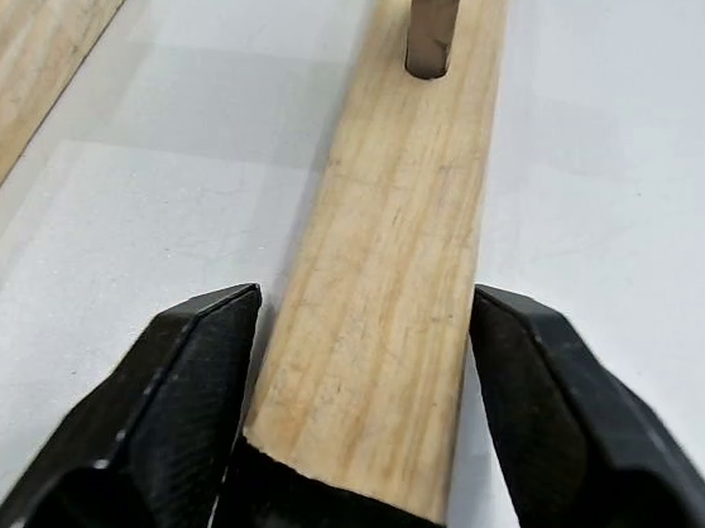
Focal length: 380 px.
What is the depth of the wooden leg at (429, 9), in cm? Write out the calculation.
Real span ≈ 1.0 cm
Opposite edges: (412, 8), (456, 13)
Apparent span = √((456 - 412)² + (13 - 8)²) = 44 px
Distance = focal length × real span / apparent span = 380 × 1.0 / 44 = 8.6 cm
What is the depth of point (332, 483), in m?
0.07
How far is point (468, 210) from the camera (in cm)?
9.2
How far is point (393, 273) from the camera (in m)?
0.09
